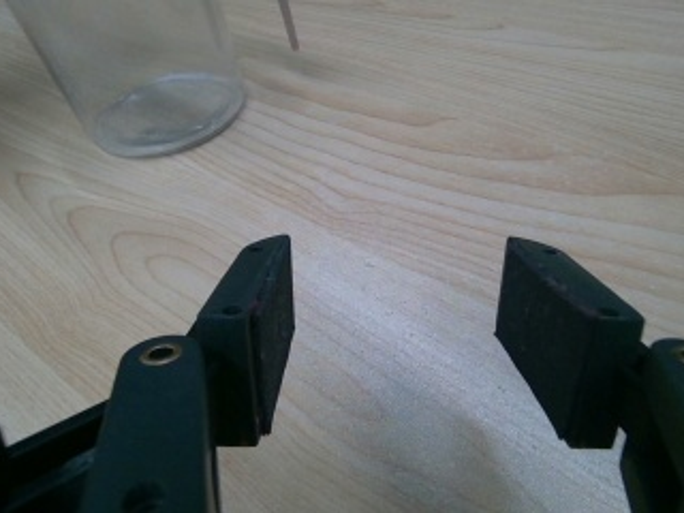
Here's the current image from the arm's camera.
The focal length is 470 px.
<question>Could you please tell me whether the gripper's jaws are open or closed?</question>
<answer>The gripper's jaws are open.</answer>
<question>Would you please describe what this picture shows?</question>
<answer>Two black gripper fingers are held over a light wood-grain surface, with a clear container and the tip of a thin stick-like object near the top.</answer>
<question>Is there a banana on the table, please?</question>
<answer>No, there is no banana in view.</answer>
<question>what's the real distance the point at <353, 165> to the jar at <150, 97>
Roughly is fine.</question>
<answer>roughly 3 inches</answer>
